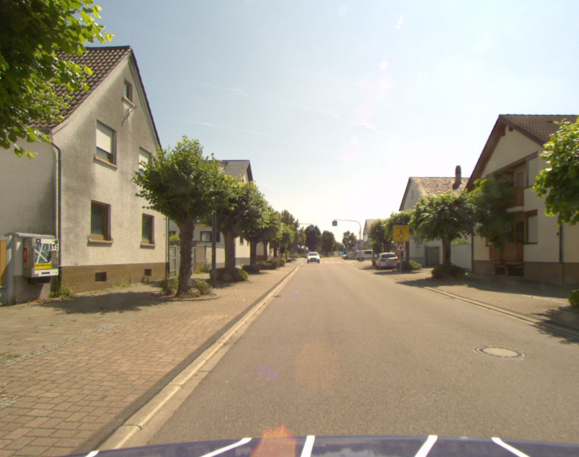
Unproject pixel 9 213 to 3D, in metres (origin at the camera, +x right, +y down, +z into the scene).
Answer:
(-7.89, -0.37, 10.86)

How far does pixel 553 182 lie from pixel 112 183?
14.1 m

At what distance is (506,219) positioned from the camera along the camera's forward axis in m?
18.6

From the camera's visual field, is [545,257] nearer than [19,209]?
No

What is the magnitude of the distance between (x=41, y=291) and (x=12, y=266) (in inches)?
45.7

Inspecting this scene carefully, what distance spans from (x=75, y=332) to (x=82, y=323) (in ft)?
2.76

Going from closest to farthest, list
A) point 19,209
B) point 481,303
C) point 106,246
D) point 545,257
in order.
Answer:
1. point 19,209
2. point 481,303
3. point 106,246
4. point 545,257

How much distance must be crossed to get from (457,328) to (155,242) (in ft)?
45.4

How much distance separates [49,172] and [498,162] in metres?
21.4

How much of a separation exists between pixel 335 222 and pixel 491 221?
36119 mm

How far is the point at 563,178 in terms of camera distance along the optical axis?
8581 millimetres

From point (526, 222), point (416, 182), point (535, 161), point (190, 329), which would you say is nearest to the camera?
point (190, 329)

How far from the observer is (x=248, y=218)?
56.3ft

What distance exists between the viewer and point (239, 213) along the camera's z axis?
1709cm

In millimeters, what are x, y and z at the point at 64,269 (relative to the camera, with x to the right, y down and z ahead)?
(-6677, 1262, 11195)

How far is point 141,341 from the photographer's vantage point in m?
6.69

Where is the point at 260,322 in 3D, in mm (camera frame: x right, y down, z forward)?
(-666, 2337, 8819)

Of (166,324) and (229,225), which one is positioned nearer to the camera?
(166,324)

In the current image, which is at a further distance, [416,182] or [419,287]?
[416,182]

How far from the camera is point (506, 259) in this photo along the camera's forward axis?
18569 millimetres

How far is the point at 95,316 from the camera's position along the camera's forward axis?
29.0 feet

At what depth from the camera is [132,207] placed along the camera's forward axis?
15.3 m

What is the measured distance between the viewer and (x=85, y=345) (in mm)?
6313
